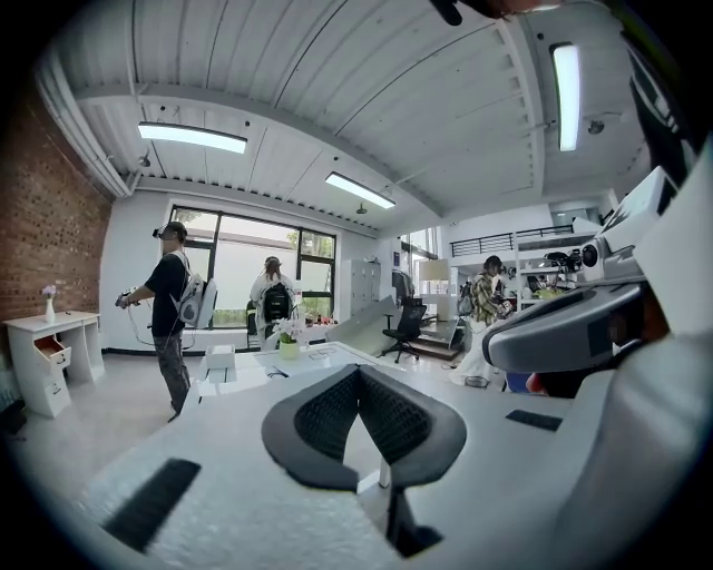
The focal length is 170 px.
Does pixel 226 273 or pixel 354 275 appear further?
pixel 354 275

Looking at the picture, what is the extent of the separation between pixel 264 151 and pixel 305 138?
762 millimetres

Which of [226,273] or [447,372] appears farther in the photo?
[226,273]

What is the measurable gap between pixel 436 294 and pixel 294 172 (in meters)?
4.770

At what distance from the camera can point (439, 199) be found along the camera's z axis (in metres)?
2.816

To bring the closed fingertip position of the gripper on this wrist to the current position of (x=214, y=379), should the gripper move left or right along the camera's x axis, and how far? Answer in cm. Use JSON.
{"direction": "left", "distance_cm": 53.8}

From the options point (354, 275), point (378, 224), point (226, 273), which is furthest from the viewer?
point (378, 224)

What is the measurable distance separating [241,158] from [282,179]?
0.724 m

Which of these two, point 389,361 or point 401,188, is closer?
point 401,188

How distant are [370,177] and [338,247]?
1.995 meters

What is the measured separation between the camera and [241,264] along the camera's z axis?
2.829m

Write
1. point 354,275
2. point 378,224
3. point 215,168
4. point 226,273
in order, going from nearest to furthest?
1. point 215,168
2. point 226,273
3. point 354,275
4. point 378,224

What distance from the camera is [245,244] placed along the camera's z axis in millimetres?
2888

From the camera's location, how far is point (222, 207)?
242.7 cm

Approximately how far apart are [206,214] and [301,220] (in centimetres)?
187.8

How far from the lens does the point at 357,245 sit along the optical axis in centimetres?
430.3

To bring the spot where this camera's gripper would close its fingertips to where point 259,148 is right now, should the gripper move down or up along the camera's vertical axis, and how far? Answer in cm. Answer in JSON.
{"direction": "up", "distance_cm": 172.2}

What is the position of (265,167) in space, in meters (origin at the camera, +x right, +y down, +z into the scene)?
(-1.314, -1.644, 1.986)

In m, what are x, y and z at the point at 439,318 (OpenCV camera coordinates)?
(2.540, 1.171, 4.787)

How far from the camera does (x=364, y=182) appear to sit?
2466mm

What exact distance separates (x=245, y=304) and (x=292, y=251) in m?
1.469

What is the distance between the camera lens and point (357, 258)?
4279 millimetres

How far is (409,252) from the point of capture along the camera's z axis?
5.502 meters

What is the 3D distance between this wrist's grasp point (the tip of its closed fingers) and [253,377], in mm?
670

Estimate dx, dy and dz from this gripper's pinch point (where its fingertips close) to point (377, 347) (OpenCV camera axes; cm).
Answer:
(36.3, 116.4, 280.1)

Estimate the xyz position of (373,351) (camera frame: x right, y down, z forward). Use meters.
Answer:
(0.302, 1.245, 2.827)

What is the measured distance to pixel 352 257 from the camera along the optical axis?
419.3cm
